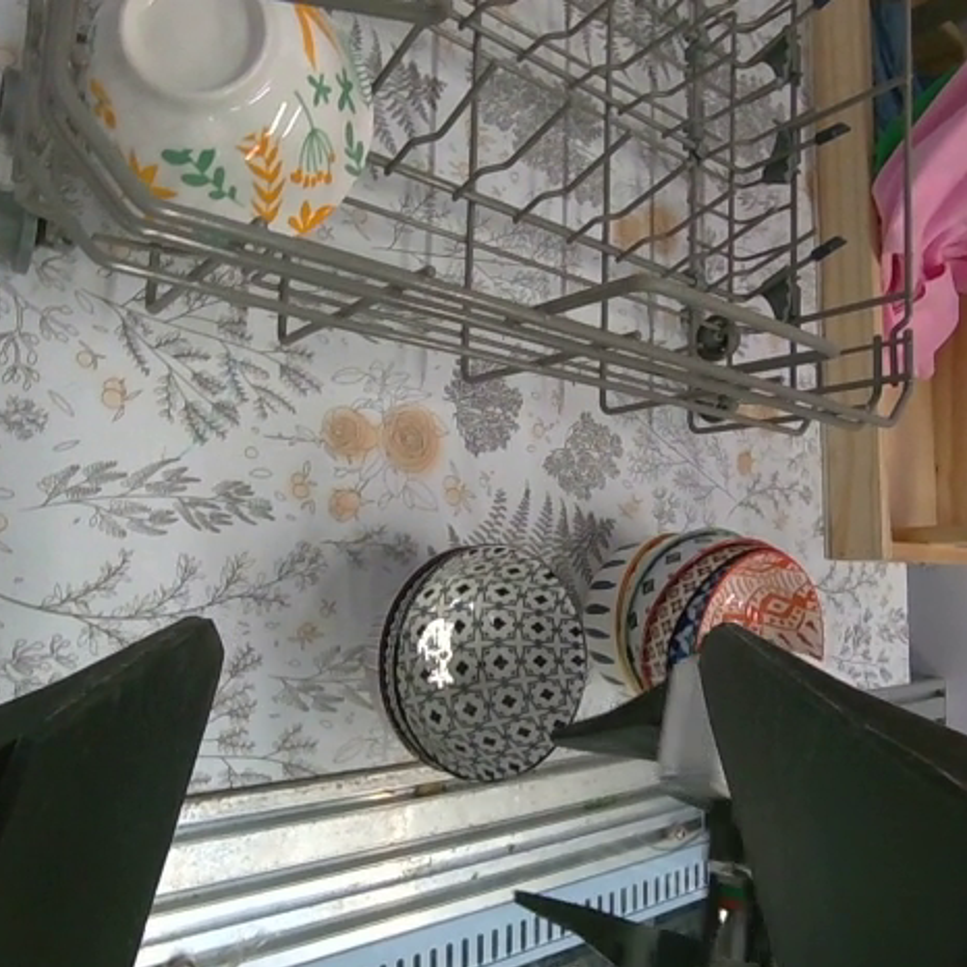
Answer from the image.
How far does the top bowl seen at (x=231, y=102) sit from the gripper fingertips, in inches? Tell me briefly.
It's 9.0 inches.
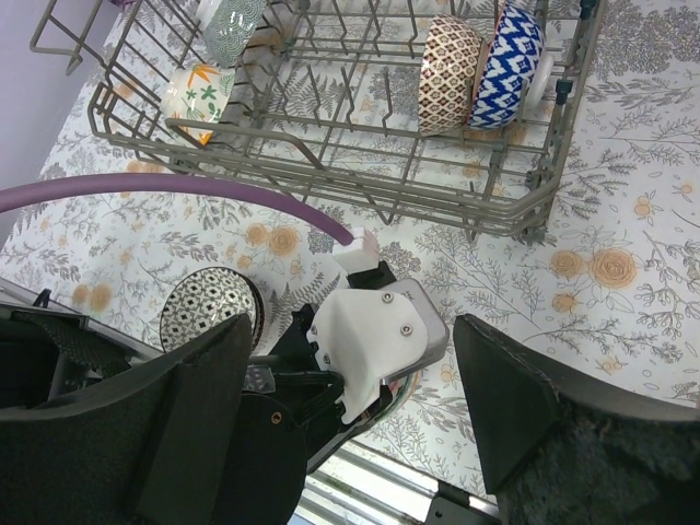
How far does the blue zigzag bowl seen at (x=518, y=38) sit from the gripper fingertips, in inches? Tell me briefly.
It's 12.5 inches.
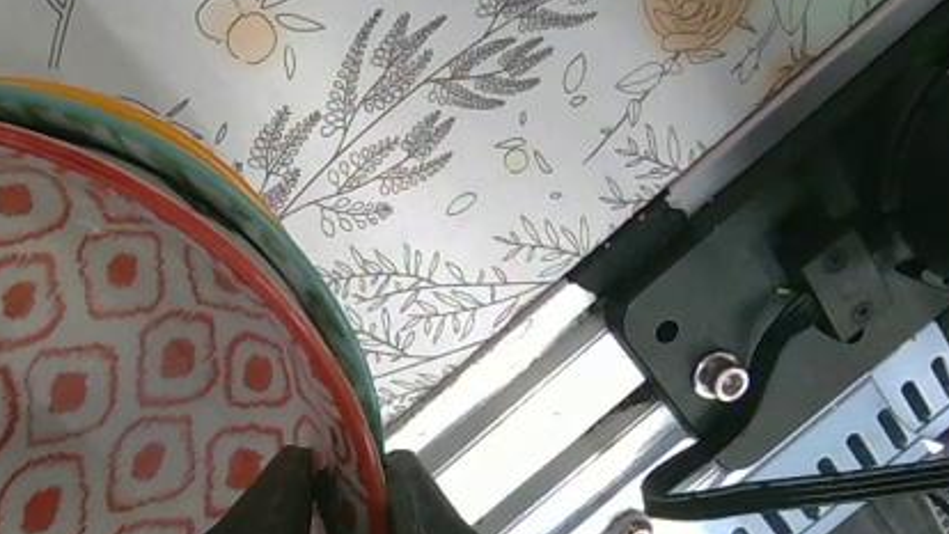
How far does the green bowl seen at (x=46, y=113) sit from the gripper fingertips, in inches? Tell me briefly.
It's 2.8 inches.
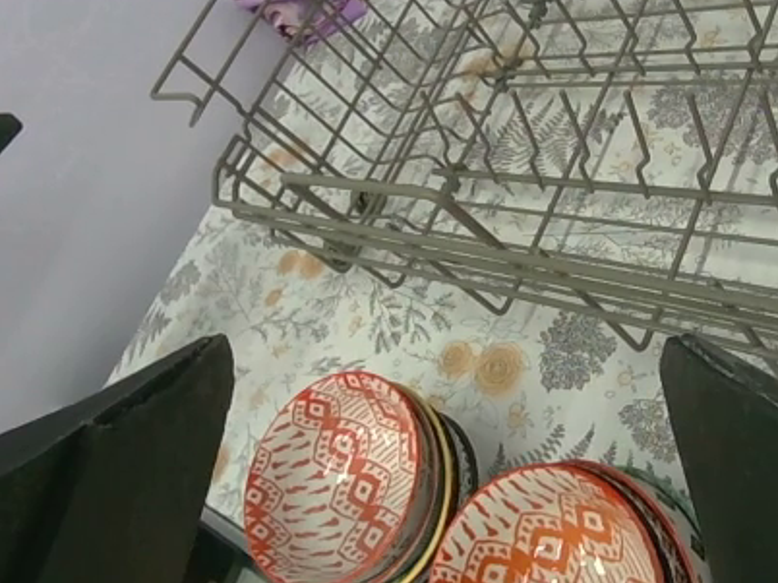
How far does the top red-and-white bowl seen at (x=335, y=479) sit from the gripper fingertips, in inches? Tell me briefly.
It's 13.7 inches.
